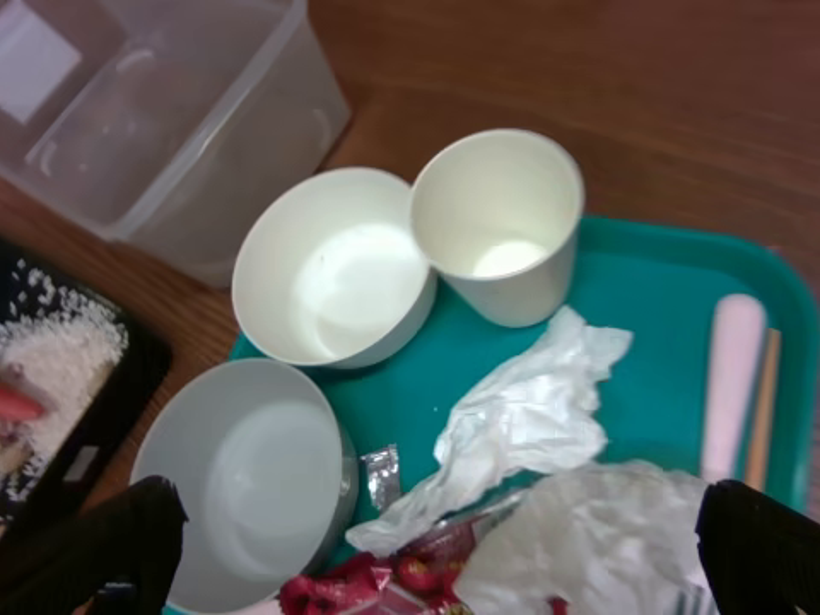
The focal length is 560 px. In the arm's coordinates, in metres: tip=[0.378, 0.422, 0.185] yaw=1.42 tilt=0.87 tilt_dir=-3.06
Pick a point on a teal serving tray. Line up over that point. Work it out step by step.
Teal serving tray: pixel (655, 275)
Going straight down, the gripper lands at: (529, 528)
Error right in the picture ≈ 0.067 m
Error up in the picture ≈ 0.126 m
Picture right, in the arm's axes = (cos(yaw), sin(yaw)) = (cos(1.42), sin(1.42)) = (0.150, 0.989)
Picture up, in the arm's axes = (-sin(yaw), cos(yaw)) = (-0.989, 0.150)
Move = error right × picture right + error up × picture up = 0.067 × (0.150, 0.989) + 0.126 × (-0.989, 0.150) = (-0.115, 0.085) m
New position = tip + move = (0.378, 0.422) + (-0.115, 0.085) = (0.263, 0.507) m
Distance to move = √((-0.115)² + 0.085²) = 0.143 m
Lined up already (within 0.02 m)? 0.143 ≥ 0.02, so no
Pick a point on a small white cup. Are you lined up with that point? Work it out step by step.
Small white cup: pixel (499, 188)
Going straight down, the gripper lands at: (529, 528)
Error right in the picture ≈ -0.006 m
Error up in the picture ≈ 0.155 m
Picture right, in the arm's axes = (cos(yaw), sin(yaw)) = (cos(1.42), sin(1.42)) = (0.150, 0.989)
Picture up, in the arm's axes = (-sin(yaw), cos(yaw)) = (-0.989, 0.150)
Move = error right × picture right + error up × picture up = -0.006 × (0.150, 0.989) + 0.155 × (-0.989, 0.150) = (-0.154, 0.017) m
New position = tip + move = (0.378, 0.422) + (-0.154, 0.017) = (0.224, 0.439) m
Distance to move = √((-0.154)² + 0.017²) = 0.155 m
Lined up (within 0.02 m)? 0.155 ≥ 0.02, so no
